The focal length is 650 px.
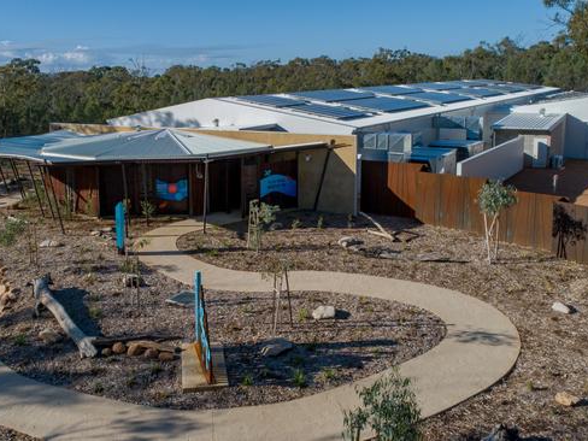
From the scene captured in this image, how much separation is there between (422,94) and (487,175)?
1347 cm

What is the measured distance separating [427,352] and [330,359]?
5.79ft

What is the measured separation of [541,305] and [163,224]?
40.6 ft

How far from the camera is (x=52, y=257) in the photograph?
1720 centimetres

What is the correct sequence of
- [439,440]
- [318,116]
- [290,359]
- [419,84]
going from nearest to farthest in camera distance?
[439,440]
[290,359]
[318,116]
[419,84]

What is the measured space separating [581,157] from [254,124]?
21.3 metres

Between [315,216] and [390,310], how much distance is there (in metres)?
9.66

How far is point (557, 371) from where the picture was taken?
35.3 ft

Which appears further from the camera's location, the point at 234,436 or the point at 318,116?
the point at 318,116

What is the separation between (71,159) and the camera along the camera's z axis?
2000 cm

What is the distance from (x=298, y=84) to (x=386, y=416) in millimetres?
58788

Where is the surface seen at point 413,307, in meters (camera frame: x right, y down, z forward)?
(2.53, 1.85, 13.78)

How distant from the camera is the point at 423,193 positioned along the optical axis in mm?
21834

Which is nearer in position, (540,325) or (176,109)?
(540,325)

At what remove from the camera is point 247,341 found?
11775 millimetres

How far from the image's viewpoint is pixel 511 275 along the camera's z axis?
52.9 feet

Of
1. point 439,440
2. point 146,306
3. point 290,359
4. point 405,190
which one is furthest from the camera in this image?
point 405,190

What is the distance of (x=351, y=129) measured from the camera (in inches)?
974

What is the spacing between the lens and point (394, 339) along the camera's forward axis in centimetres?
1204

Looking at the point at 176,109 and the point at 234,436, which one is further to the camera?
the point at 176,109

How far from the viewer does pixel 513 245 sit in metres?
18.9

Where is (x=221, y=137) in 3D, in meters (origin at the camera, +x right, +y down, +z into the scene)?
(-2.68, -3.03, 23.80)

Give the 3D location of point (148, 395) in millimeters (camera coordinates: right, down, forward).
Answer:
(-2196, 2651, 9789)
